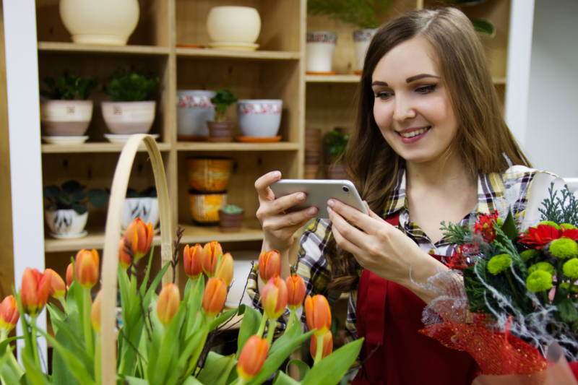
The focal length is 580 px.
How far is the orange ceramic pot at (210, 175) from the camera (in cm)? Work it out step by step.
Endpoints: (187, 174), (231, 174)
Physical size ≈ 17.2 cm
Apparent size = 231 - 187 = 44 px
Distance = focal length * physical size / apparent size = 580 * 17.2 / 44 = 226.7 cm
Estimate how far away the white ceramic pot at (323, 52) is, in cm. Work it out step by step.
Endpoints: (321, 31), (321, 74)
Physical size ≈ 17.2 cm
Apparent size = 74 - 31 = 43 px
Distance = focal length * physical size / apparent size = 580 * 17.2 / 43 = 232.0 cm
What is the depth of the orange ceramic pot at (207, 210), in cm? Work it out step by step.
Endpoints: (189, 203), (226, 203)
Physical size ≈ 14.5 cm
Apparent size = 226 - 189 = 37 px
Distance = focal length * physical size / apparent size = 580 * 14.5 / 37 = 227.3 cm
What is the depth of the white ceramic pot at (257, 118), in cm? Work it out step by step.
Endpoints: (237, 117), (281, 117)
Physical size ≈ 16.7 cm
Apparent size = 281 - 237 = 44 px
Distance = focal length * physical size / apparent size = 580 * 16.7 / 44 = 220.1 cm
